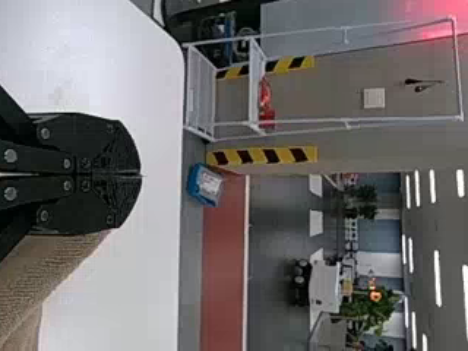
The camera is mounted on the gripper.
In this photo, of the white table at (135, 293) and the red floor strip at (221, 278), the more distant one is the red floor strip.
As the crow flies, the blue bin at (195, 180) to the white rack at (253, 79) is 2.4 ft.
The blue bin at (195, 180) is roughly 0.8 ft across.
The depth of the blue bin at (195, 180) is 6.7 ft.
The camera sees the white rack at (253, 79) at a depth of 6.3 ft.
